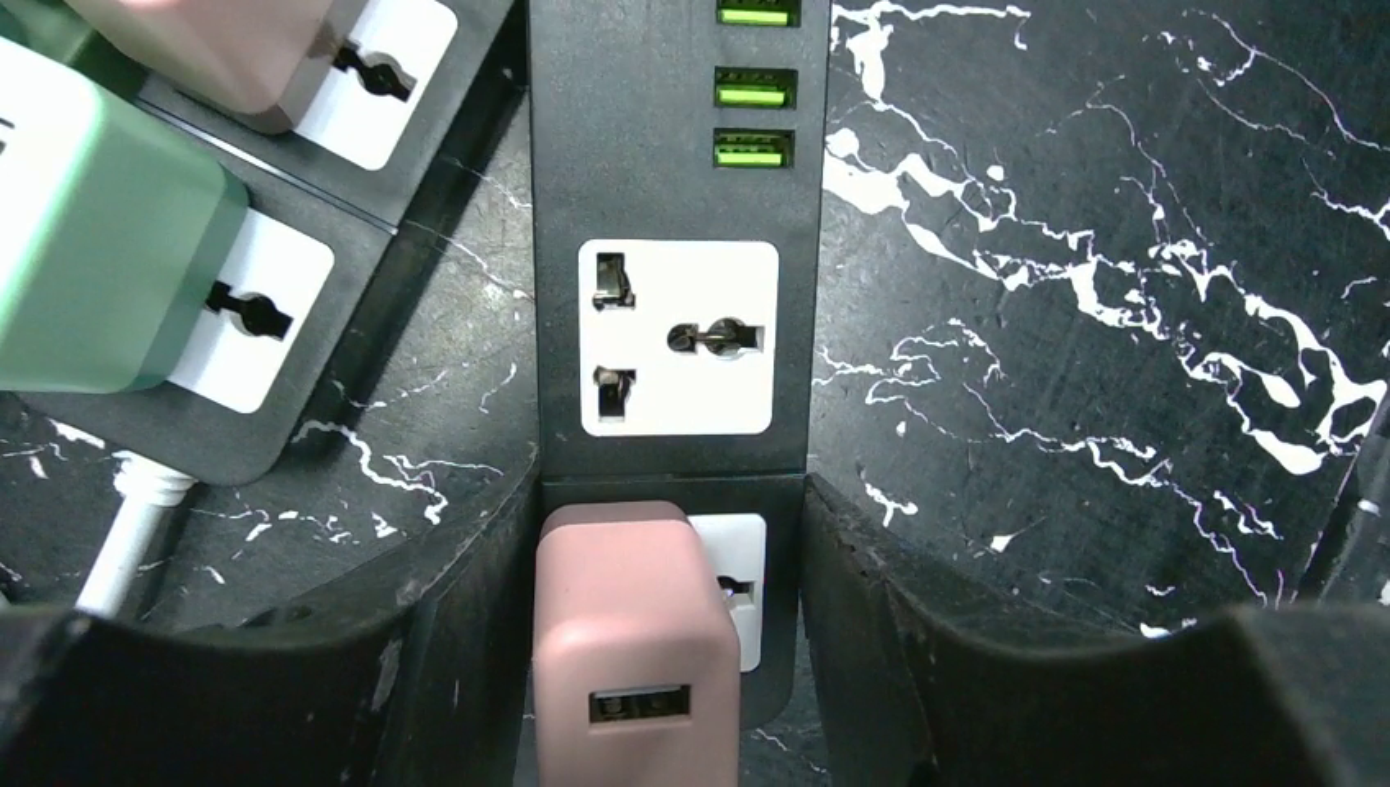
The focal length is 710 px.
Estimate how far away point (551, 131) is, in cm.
11.1
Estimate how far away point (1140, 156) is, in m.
0.194
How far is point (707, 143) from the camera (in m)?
0.114
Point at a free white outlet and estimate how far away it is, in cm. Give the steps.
Position in the image: (658, 286)
Endpoints: (581, 338), (776, 338)
Apparent span = 776 - 581 = 195 px
Actual span ~ 3.3 cm
Distance = focal length * actual span / apparent span = 710 * 3.3 / 195 = 12.0 cm
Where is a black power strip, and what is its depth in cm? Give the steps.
Position in the image: (677, 86)
Endpoints: (538, 363), (810, 363)
Apparent span = 810 - 538 = 272 px
Actual span ~ 4.7 cm
Distance = focal length * actual span / apparent span = 710 * 4.7 / 272 = 12.3 cm
